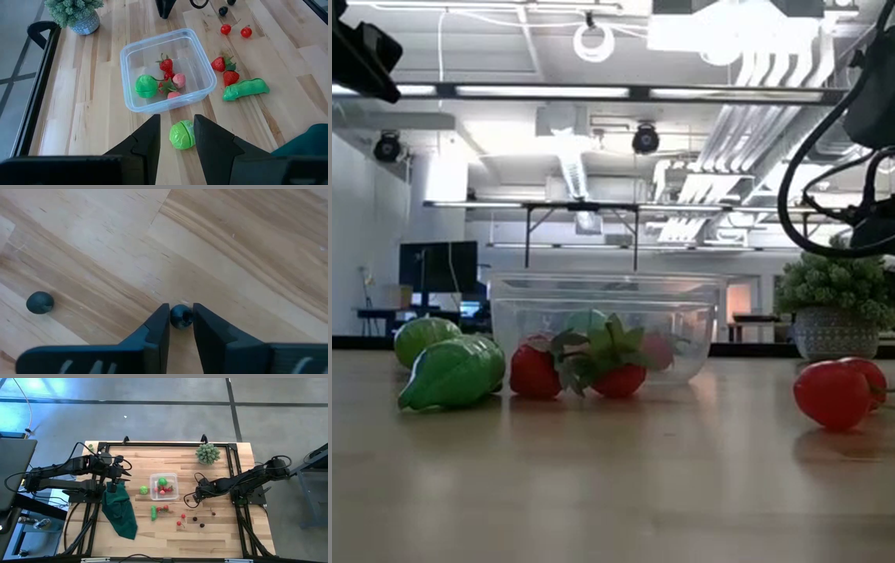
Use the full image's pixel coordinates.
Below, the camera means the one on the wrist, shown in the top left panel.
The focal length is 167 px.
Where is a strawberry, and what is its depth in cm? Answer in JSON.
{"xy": [165, 65], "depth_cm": 37.0}
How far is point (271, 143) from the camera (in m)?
0.29
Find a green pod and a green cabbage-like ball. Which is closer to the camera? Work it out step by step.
Green pod: pixel (246, 89), depth ≈ 32.2 cm
Green cabbage-like ball: pixel (180, 134), depth ≈ 29.1 cm
Comparison: 29.1 < 32.2
Closer: green cabbage-like ball
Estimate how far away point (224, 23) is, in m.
0.46
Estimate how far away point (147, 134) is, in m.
0.07
